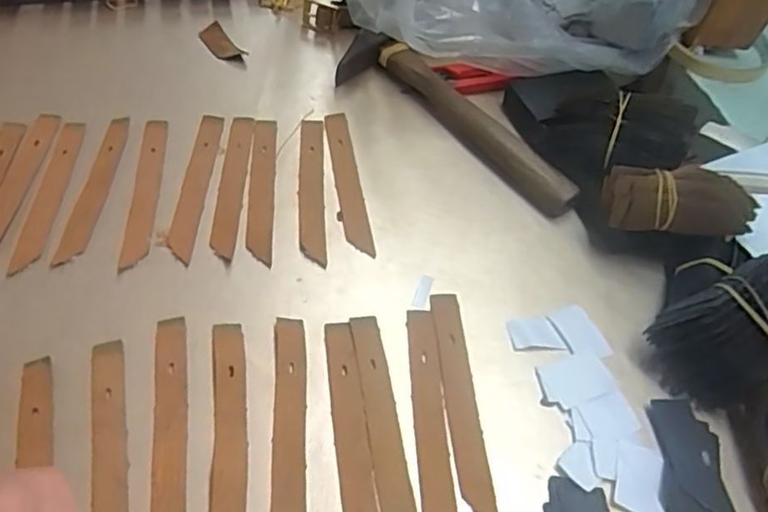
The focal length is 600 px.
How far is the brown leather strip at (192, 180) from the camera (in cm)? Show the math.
Endpoints: (212, 116), (176, 258)
Actual size ≈ 9.9 cm
Size in the image = √((212 - 176)² + (258 - 116)²) = 146 px
Depth = focal length × actual size / size in the image = 600 × 9.9 / 146 = 40.7 cm
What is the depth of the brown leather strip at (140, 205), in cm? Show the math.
Endpoints: (159, 121), (132, 268)
Actual size ≈ 9.9 cm
Size in the image = √((159 - 132)² + (268 - 121)²) = 149 px
Depth = focal length × actual size / size in the image = 600 × 9.9 / 149 = 39.9 cm
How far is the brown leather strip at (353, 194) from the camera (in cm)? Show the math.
Endpoints: (331, 114), (361, 252)
Actual size ≈ 9.8 cm
Size in the image = √((361 - 331)² + (252 - 114)²) = 141 px
Depth = focal length × actual size / size in the image = 600 × 9.8 / 141 = 41.7 cm
